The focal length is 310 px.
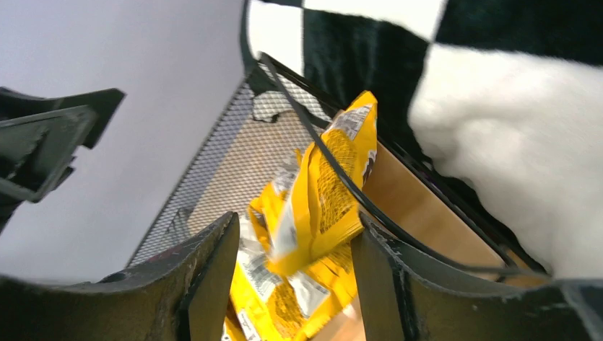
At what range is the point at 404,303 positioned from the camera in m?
0.073

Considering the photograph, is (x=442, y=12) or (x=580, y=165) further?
(x=442, y=12)

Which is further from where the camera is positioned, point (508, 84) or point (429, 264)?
point (508, 84)

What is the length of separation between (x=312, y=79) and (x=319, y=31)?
0.048m

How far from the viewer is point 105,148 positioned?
65.2 centimetres

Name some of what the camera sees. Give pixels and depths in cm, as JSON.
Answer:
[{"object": "wooden board", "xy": [411, 207], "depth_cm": 18.8}, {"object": "blurred yellow bag", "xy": [336, 178], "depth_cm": 15.7}]

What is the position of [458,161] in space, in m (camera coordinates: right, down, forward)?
(0.109, -0.006, 0.214)

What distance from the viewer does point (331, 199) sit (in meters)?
0.150

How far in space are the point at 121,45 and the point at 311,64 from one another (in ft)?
1.471

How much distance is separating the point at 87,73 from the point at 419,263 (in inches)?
26.64

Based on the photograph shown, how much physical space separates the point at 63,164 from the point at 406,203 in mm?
267

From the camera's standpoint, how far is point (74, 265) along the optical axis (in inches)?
29.85

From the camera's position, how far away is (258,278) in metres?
0.216

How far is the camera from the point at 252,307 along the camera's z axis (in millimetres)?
213

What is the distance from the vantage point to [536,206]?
6.44 inches

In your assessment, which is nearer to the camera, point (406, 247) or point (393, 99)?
point (406, 247)

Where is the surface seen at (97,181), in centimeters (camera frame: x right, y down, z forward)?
(-44.6, 2.4, 68.0)

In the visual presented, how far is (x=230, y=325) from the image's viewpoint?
0.748 feet
